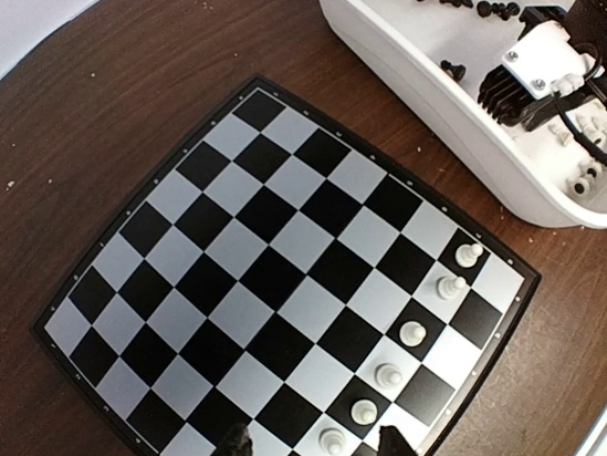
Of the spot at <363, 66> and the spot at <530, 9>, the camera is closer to the spot at <530, 9>.
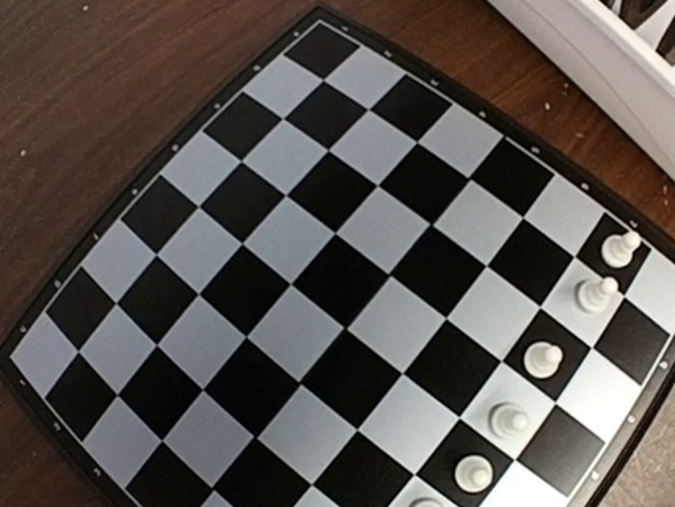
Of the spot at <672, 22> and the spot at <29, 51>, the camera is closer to the spot at <672, 22>.
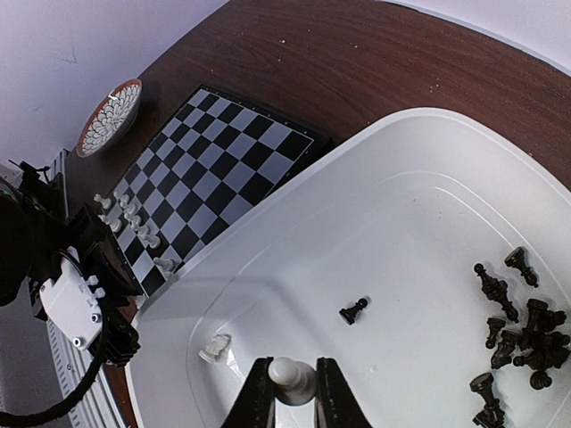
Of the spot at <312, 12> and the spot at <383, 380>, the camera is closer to the spot at <383, 380>.
